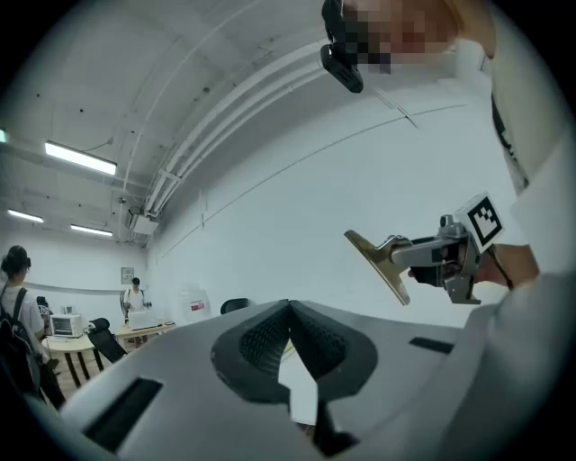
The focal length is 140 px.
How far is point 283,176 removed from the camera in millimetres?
1139

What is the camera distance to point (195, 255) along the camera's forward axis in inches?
66.69

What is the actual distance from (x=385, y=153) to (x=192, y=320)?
2457 millimetres

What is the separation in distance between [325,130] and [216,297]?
2.045 m

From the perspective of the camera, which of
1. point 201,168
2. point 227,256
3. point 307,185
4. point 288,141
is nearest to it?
point 307,185

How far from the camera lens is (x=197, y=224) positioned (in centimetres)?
175.8

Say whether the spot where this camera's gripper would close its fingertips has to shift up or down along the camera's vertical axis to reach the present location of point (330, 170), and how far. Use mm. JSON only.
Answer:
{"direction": "up", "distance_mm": 511}

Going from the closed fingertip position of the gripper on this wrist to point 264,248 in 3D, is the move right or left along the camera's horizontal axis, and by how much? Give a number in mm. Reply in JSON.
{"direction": "left", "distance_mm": 218}

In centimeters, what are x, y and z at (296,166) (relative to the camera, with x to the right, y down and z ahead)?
(6.4, -56.0, 108.9)

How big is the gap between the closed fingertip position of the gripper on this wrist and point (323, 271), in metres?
0.826

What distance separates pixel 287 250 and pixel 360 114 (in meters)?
1.310

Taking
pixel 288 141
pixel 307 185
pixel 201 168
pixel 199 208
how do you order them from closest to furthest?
pixel 307 185
pixel 288 141
pixel 199 208
pixel 201 168

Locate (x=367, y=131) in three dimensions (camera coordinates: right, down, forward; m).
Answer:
(0.613, -0.789, 0.830)

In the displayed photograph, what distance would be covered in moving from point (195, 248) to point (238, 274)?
0.977 m

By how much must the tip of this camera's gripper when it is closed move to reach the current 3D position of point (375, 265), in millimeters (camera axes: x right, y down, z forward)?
(136, 2, 91)

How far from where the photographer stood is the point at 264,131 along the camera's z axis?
54.35 inches

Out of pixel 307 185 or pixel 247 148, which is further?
pixel 247 148

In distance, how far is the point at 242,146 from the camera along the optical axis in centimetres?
152.2

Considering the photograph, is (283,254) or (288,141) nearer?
(283,254)

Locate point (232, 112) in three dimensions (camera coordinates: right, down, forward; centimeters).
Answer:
(-53.7, -113.5, 99.5)

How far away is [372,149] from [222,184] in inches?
64.59

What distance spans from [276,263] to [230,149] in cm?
167.1

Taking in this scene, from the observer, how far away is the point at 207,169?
1877 mm

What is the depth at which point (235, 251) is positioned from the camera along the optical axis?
4.254 feet

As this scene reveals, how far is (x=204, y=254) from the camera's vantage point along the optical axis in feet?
5.156

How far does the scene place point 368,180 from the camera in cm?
80.5

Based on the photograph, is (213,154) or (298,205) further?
(213,154)
